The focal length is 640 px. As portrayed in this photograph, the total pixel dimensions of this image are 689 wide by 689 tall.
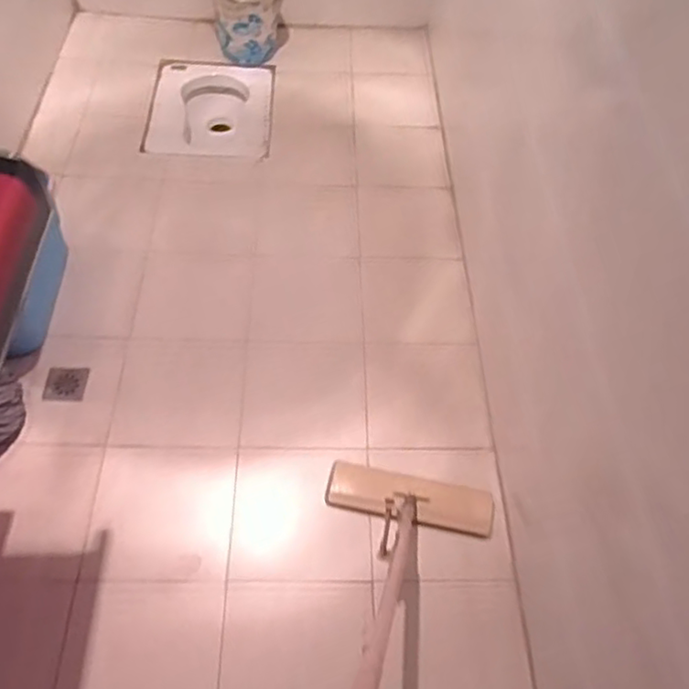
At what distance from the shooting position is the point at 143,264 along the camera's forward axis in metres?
1.915

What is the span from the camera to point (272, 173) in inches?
87.24

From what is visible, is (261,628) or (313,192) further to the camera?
(313,192)

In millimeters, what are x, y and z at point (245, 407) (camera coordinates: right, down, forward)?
(-253, 162, 1650)

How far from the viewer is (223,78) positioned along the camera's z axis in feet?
8.533

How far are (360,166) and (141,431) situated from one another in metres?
1.202

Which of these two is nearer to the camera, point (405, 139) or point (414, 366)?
point (414, 366)

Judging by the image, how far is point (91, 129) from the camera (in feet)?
7.436

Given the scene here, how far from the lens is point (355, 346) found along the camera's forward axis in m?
1.775

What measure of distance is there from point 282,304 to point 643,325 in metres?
1.160

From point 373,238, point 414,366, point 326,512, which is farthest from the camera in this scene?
point 373,238

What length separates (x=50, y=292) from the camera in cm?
174.2

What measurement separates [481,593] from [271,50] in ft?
7.420

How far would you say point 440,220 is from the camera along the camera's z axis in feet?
6.869

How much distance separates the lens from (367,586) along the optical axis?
1.381 metres

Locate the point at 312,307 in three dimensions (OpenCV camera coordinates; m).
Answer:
(-0.094, -0.107, 1.883)

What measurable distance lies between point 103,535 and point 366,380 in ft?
2.405

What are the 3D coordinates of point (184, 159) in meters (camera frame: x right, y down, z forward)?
(-0.555, -0.640, 2.231)

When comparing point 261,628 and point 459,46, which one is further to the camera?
point 459,46

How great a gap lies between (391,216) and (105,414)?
1.080 m

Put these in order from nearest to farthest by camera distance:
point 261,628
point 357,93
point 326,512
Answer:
point 261,628
point 326,512
point 357,93

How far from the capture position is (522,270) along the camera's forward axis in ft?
4.686

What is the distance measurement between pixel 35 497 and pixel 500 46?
162.8 centimetres
